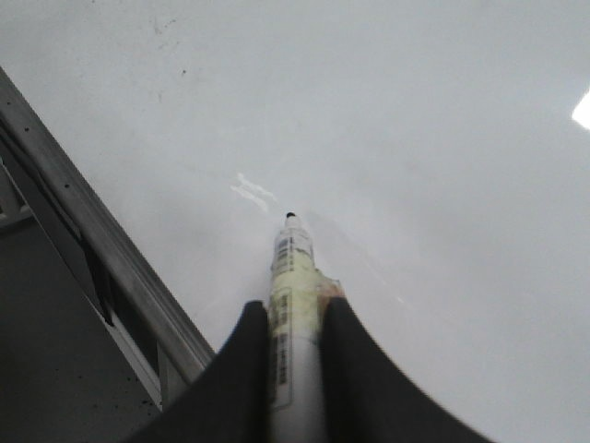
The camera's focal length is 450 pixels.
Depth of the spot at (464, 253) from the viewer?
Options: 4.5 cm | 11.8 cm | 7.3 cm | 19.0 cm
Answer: 19.0 cm
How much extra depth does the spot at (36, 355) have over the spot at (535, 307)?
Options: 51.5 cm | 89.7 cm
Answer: 89.7 cm
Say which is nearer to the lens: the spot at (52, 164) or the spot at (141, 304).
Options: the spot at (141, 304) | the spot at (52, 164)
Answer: the spot at (141, 304)
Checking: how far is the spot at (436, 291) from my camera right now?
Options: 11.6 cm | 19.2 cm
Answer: 19.2 cm
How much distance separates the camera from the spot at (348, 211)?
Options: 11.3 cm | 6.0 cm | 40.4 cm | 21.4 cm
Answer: 21.4 cm
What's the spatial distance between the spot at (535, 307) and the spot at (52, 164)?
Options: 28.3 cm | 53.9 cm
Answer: 28.3 cm
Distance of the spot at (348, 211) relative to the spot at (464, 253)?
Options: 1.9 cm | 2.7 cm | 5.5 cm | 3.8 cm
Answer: 5.5 cm
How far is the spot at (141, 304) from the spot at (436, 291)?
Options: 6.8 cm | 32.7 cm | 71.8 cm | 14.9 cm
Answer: 14.9 cm
